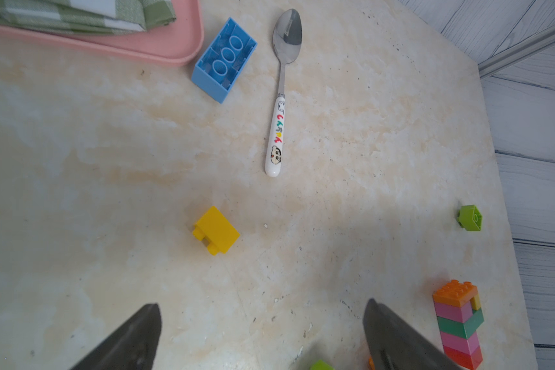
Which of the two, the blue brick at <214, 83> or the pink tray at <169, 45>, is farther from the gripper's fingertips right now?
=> the pink tray
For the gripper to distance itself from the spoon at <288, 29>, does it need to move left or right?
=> left
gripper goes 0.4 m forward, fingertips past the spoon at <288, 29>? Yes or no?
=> yes
